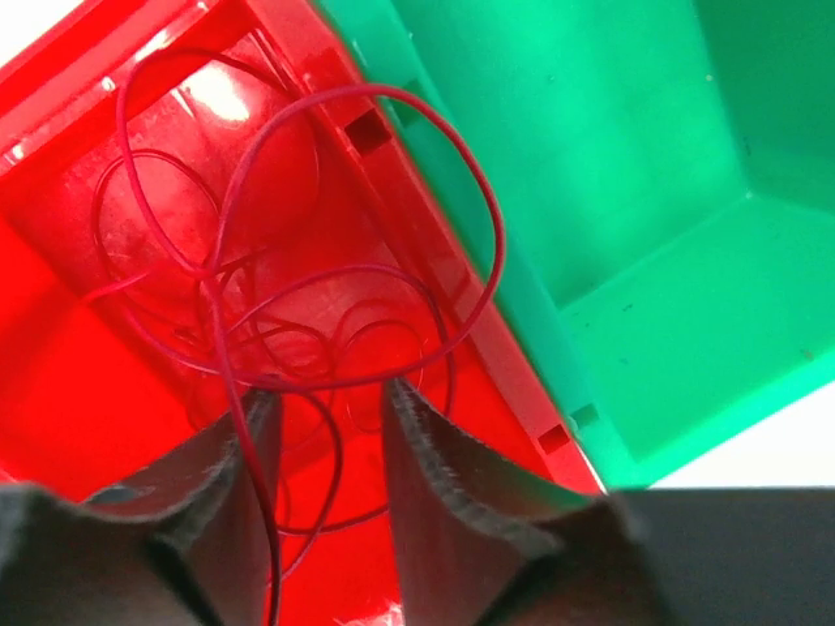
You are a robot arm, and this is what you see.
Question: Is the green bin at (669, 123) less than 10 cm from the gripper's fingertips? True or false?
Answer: False

